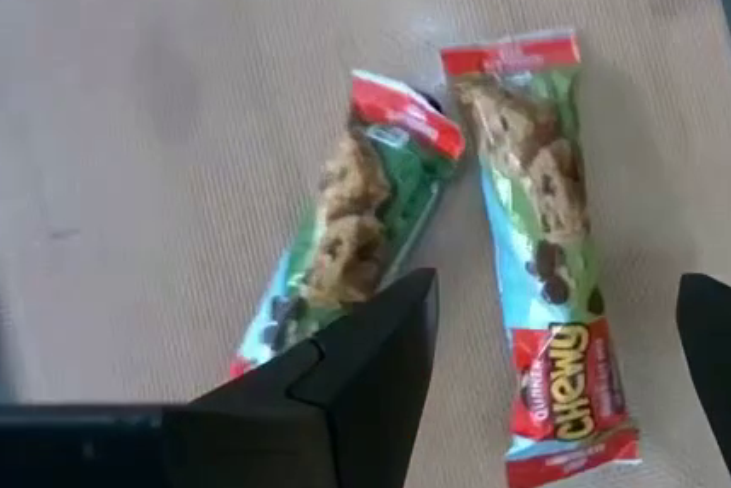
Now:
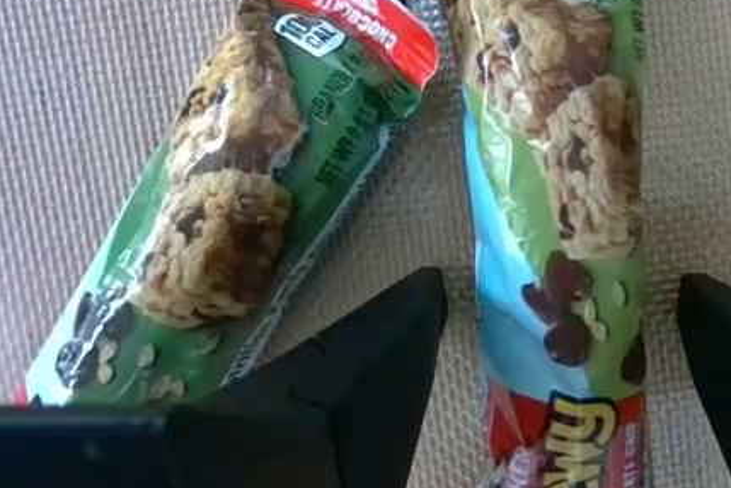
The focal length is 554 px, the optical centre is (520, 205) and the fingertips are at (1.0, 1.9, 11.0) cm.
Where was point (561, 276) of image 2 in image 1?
[546, 254]
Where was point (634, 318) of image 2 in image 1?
[590, 274]
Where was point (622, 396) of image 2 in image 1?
[591, 321]
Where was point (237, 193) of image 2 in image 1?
[357, 228]
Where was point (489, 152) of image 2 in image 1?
[498, 189]
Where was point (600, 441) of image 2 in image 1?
[581, 348]
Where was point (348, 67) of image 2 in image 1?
[412, 151]
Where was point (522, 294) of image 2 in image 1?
[525, 267]
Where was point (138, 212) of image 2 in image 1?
[301, 244]
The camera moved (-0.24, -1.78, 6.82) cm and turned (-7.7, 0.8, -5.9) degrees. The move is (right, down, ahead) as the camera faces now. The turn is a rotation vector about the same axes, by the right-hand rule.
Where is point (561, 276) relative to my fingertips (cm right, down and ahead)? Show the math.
Same point in image 1: (546, 254)
Lens distortion: small
Corrected for the turn = (546, 254) rotated by (7.7, -0.8, 5.9) degrees = (537, 182)
Parallax in y = 182 − 276 = -94 px
Pixels from centre = 182 − 205 = -23 px
Depth = (focal length × move down − pixels from centre × move ahead) / parallax = (554 × (-1.78) − (-23) × 6.82) / (-94) = (-986.12 − (-156.86)) / (-94) = -829.26 / (-94) = 8.8 cm
Right of the camera = (x − centre x) × depth / focal length = (561 − 520) × 8.8 / 554 = 0.7 cm
Down from the camera = (y − centre y) × depth / focal length = (276 − 205) × 8.8 / 554 = 1.1 cm
Offset = (right, down, depth) − fingertips = (0.7, 1.1, 8.8) − (1.0, 1.9, 11.0) = (-0.3, -0.8, -2.2) cm
Would closing now pinch that exact spot? maybe
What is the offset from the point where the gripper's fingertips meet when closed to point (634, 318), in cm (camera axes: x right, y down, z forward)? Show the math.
Same point in image 1: (590, 274)
Lens distortion: small
Corrected for the turn = (590, 274) rotated by (7.7, -0.8, 5.9) degrees = (578, 206)
Parallax in y = 206 − 318 = -112 px
Pixels from centre = 206 − 205 = 1 px
Depth = (focal length × move down − pixels from centre × move ahead) / parallax = (554 × (-1.78) − 1 × 6.82) / (-112) = (-986.12 − 6.82) / (-112) = -992.94 / (-112) = 8.9 cm
Right of the camera = (x − centre x) × depth / focal length = (634 − 520) × 8.9 / 554 = 1.8 cm
Down from the camera = (y − centre y) × depth / focal length = (318 − 205) × 8.9 / 554 = 1.8 cm
Offset = (right, down, depth) − fingertips = (1.8, 1.8, 8.9) − (1.0, 1.9, 11.0) = (0.8, -0.1, -2.1) cm
Would closing now pinch that exact spot? yes
